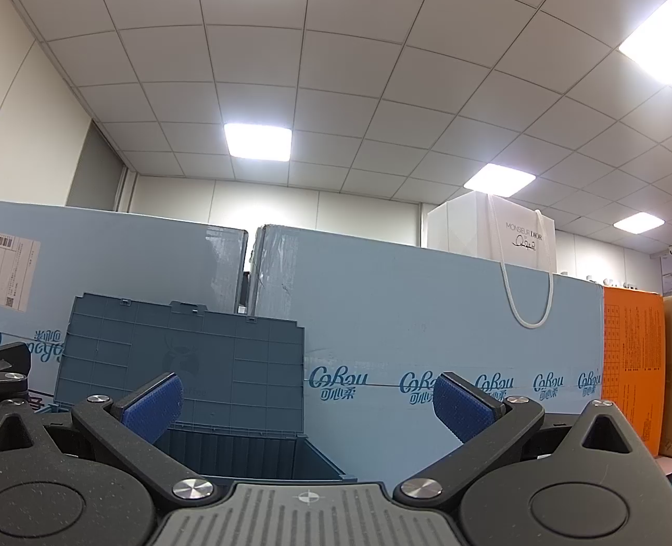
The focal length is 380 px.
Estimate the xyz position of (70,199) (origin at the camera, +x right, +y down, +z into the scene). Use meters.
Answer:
(-2.318, -0.674, 2.804)

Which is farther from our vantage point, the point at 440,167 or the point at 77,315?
the point at 440,167

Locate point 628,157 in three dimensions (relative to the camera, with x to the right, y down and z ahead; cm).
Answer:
(267.6, -105.0, 268.2)

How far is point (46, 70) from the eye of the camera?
1980mm

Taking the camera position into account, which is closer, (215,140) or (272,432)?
(272,432)

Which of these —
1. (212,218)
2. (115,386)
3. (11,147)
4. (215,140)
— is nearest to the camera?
(115,386)

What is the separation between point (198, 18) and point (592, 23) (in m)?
2.296

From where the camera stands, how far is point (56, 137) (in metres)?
2.387

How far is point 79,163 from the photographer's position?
9.387 feet

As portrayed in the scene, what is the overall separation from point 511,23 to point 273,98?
1798mm

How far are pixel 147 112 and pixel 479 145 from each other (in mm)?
2894

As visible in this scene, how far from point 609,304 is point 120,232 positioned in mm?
664

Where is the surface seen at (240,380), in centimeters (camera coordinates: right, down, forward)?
(-7.7, 8.8, 30.3)

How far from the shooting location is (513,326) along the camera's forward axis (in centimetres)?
40.5

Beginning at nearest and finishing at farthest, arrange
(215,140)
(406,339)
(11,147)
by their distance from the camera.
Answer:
(406,339) → (11,147) → (215,140)

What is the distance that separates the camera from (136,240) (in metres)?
0.342

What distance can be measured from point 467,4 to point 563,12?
0.558 m

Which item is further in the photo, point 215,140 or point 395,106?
point 215,140

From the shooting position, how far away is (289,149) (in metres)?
3.531

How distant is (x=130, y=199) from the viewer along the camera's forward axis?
4.038m

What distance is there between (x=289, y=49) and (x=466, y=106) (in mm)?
1339

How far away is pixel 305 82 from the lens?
2.518 metres

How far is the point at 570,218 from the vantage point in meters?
4.244
